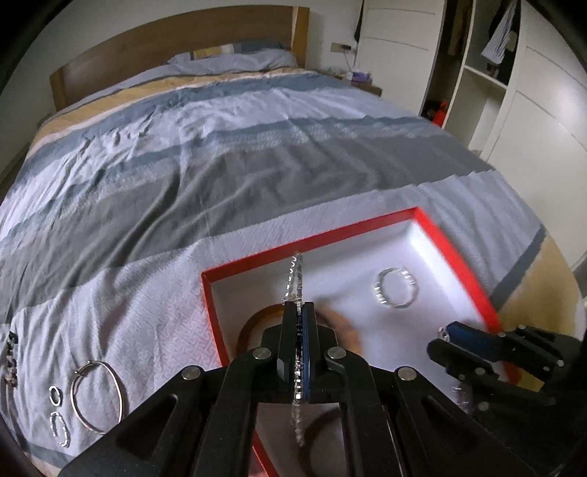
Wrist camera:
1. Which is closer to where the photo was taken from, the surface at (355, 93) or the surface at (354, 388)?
the surface at (354, 388)
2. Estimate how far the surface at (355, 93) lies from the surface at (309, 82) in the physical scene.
20.8 centimeters
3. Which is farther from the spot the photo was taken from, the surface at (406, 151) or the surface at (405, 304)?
the surface at (406, 151)
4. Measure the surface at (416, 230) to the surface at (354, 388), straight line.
19.2 centimeters
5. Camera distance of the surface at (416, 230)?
21.0 centimeters
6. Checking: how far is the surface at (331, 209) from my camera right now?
24.0 centimeters
